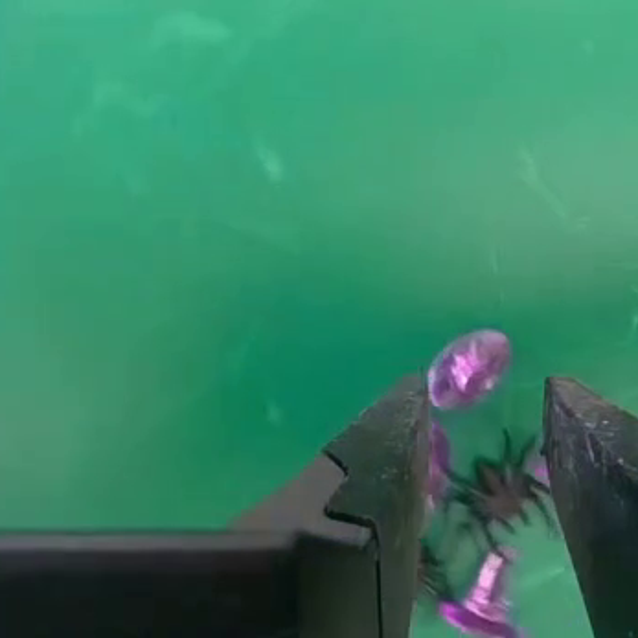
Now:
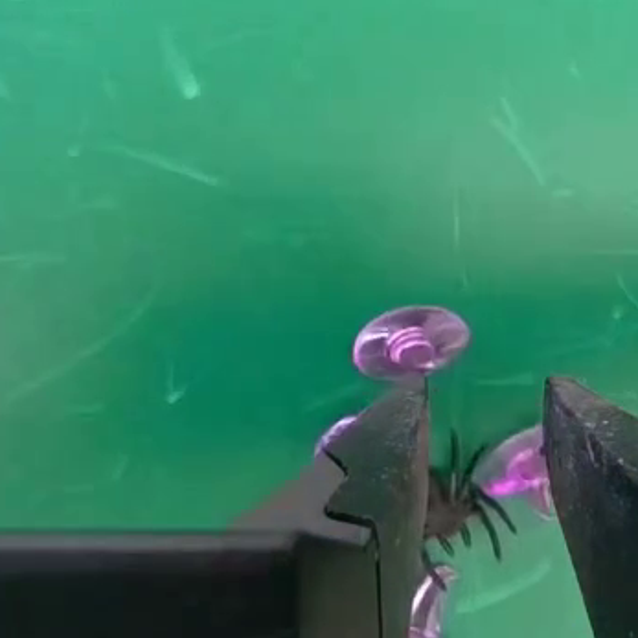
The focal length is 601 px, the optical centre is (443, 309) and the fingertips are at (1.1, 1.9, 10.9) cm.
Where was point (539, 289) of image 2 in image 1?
[567, 303]
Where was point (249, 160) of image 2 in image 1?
[323, 223]
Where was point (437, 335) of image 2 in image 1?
[489, 350]
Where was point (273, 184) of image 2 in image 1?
[343, 240]
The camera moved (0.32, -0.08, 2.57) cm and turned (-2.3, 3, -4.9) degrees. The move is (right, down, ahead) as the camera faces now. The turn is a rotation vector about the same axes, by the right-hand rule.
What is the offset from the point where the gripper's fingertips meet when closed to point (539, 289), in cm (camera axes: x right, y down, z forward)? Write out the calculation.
Same point in image 1: (567, 303)
Lens distortion: small
Without the rotation = (567, 303) rotated by (2.3, -3, 4.9) degrees = (536, 288)
Disparity in x = 536 - 539 = -3 px, too small to triangulate
Estimated depth ≈ 13.2 cm
Right of the camera = (x - centre x) · depth / focal length = (539 - 443) · 13.2 / 601 = 2.1 cm
Down from the camera = (y - centre y) · depth / focal length = (289 - 309) · 13.2 / 601 = -0.4 cm
From the fingertips = (right, down, depth) - fingertips = (2.1, -0.4, 13.2) - (1.1, 1.9, 10.9) = (1.0, -2.3, 2.3) cm
If I closed now, would that point be between the fingertips? no
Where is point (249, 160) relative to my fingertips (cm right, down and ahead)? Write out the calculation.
Same point in image 1: (323, 223)
Lens distortion: small
Without the rotation = (323, 223) rotated by (2.3, -3, 4.9) degrees = (298, 186)
Disparity in x = 298 - 249 = 49 px
Pixels from centre = 298 - 443 = -145 px
Depth = (focal length · move right - pixels from centre · move ahead) / disparity = (601 · 0.32 - (-145) · 2.57) / 49 = (192.32 - (-372.65)) / 49 = 564.97 / 49 = 11.5 cm
Right of the camera = (x - centre x) · depth / focal length = (249 - 443) · 11.5 / 601 = -3.7 cm
Down from the camera = (y - centre y) · depth / focal length = (160 - 309) · 11.5 / 601 = -2.9 cm
From the fingertips = (right, down, depth) - fingertips = (-3.7, -2.9, 11.5) - (1.1, 1.9, 10.9) = (-4.8, -4.8, 0.6) cm
If I closed now, would that point be between the fingertips? no
